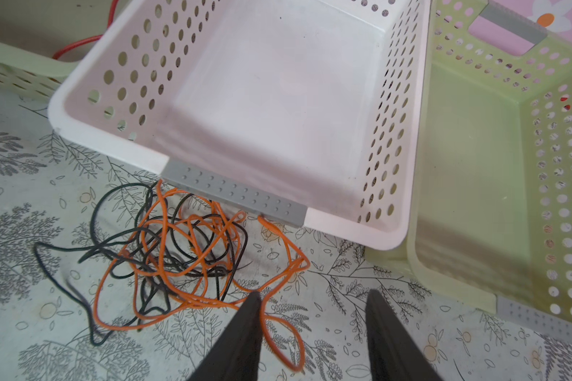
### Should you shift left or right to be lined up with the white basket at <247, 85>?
left

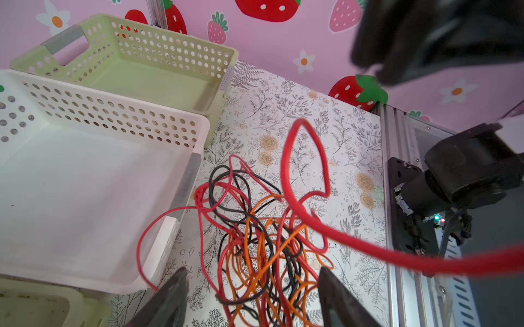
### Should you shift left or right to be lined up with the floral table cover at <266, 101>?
right

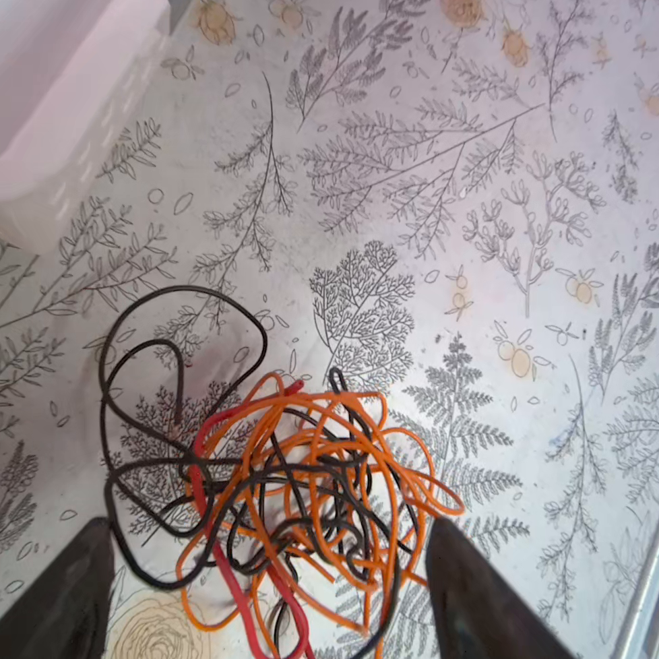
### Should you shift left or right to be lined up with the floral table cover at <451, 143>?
right

